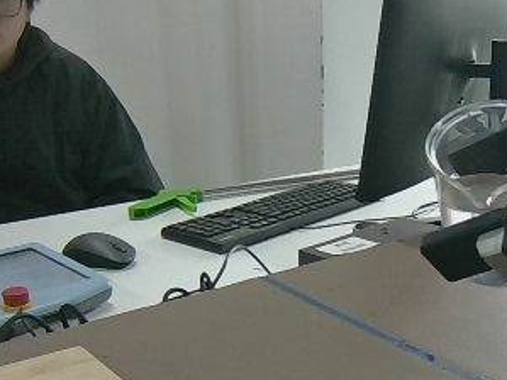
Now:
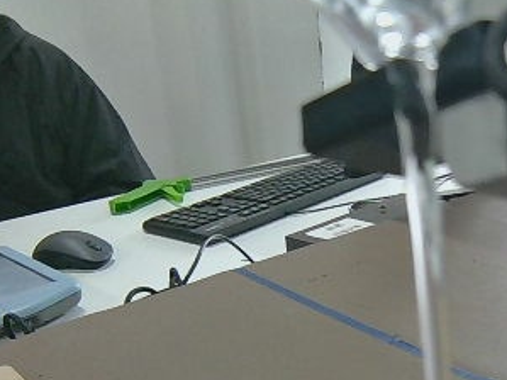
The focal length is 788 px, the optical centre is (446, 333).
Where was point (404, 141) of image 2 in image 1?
moved
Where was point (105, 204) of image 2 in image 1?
[125, 209]
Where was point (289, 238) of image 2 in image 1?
[301, 251]
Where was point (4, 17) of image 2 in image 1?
[36, 29]
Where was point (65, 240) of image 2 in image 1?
[92, 240]
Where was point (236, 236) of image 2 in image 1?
[251, 246]
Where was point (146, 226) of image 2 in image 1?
[164, 232]
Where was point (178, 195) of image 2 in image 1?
[192, 205]
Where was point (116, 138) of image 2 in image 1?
[131, 147]
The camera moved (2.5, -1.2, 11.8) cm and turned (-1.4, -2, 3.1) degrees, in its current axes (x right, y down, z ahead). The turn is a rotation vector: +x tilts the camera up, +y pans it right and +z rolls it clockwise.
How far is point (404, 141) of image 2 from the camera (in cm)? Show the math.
Match in image 1: it moved, so can't triangulate
Depth ≈ 17.3 cm
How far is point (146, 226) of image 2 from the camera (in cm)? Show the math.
Match in image 1: (164, 232)
Lens distortion: small
With the camera's turn undone = (164, 232) rotated by (1.4, 2, -3.1) degrees = (188, 228)
Shift in x = 188 - 146 = 42 px
Pixels from centre = 188 - 446 = -258 px
Depth = (focal length * move right - pixels from centre * move ahead) / shift = (788 * 2.5 - (-258) * 11.8) / 42 = (1970 - (-3044.4)) / 42 = 5014.4 / 42 = 119.4 cm
